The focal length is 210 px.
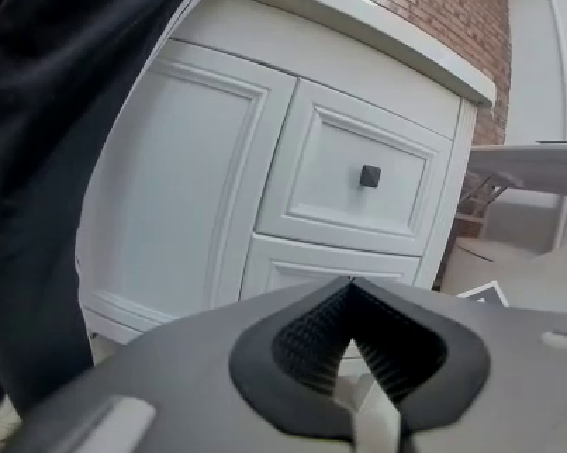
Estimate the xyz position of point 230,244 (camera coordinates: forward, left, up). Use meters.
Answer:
(0.312, 0.075, -0.025)

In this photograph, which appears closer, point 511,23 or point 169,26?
point 169,26

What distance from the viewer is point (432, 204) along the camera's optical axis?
311mm

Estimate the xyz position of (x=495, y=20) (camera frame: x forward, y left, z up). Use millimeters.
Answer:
(466, -1267, 1249)

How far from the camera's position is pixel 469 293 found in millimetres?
189

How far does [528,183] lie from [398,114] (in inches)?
30.33

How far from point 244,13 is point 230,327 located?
36.6cm

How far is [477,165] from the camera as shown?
524 millimetres

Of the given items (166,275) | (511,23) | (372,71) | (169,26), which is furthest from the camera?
(511,23)

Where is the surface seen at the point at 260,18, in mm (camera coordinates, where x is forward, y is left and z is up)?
(222, 54, 289)

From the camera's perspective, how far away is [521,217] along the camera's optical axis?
24.94 inches

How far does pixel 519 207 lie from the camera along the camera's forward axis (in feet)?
2.094

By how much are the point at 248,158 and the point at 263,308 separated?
0.756 ft

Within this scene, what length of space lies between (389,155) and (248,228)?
23.8 centimetres

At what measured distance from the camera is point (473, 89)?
0.218 metres

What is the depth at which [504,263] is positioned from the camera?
1.383 ft

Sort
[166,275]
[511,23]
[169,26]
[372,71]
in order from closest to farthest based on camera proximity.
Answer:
[169,26], [372,71], [166,275], [511,23]

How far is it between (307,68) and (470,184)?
99.9 centimetres

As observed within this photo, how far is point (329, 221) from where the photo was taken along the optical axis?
1.019 ft

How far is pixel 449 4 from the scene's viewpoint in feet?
1.586

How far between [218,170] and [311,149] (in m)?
0.130

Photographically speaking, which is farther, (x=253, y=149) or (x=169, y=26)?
(x=253, y=149)
